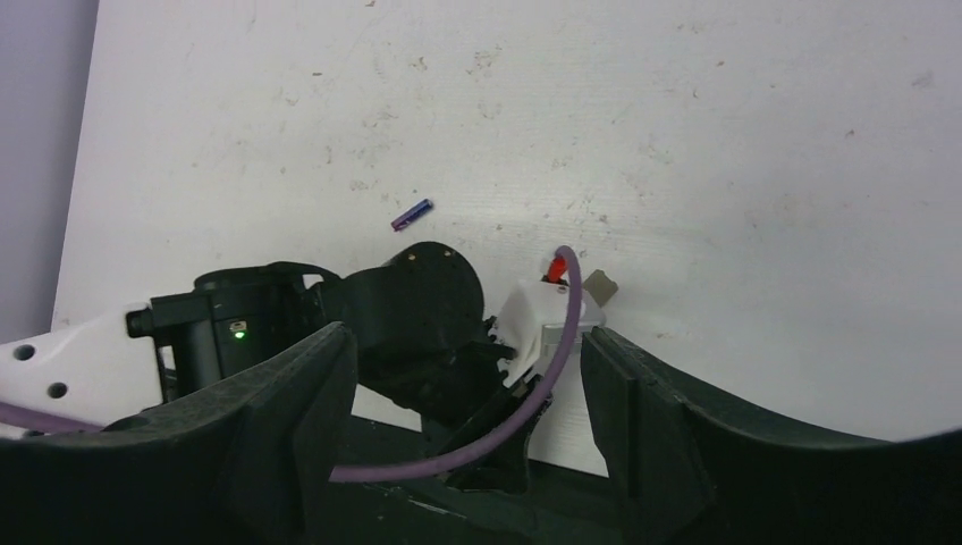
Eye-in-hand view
How far in the gripper's pointing direction does the purple-blue battery lie beyond the fingertips (cm)? No need to be exact. The purple-blue battery: 26 cm.
Please say whether the purple-blue battery lies to the right of the robot's hand. No.
